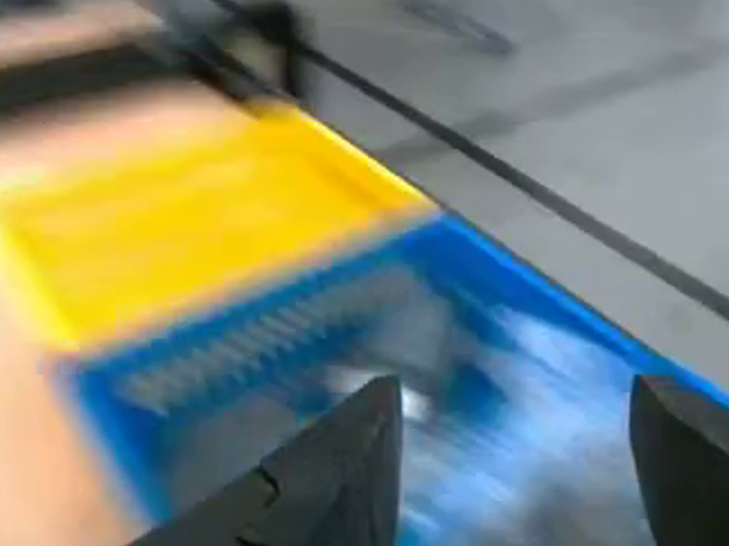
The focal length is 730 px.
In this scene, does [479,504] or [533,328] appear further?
[533,328]

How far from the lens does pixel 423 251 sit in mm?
297

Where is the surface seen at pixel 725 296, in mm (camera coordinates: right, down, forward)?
(855, 56, 1637)

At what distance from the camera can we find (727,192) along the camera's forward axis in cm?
200.5

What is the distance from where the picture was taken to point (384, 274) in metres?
0.293

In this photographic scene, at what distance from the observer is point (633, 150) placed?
7.284 feet

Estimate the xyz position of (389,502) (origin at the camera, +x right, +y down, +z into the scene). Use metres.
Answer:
(0.003, 0.028, 0.090)

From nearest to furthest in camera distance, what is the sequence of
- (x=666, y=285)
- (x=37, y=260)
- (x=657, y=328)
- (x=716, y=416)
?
1. (x=716, y=416)
2. (x=37, y=260)
3. (x=657, y=328)
4. (x=666, y=285)

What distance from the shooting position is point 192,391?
0.863 ft

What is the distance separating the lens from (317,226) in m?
0.379

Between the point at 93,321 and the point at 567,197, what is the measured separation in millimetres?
1818

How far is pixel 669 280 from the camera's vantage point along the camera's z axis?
169.3 centimetres

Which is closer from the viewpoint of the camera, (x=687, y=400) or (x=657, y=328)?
(x=687, y=400)

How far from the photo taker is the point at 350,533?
7.3 cm

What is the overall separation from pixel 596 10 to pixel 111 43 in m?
3.143

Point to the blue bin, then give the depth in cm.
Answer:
[283,355], 27.9 cm

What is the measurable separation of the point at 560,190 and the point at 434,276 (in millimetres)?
1830

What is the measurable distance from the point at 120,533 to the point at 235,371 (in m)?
0.065
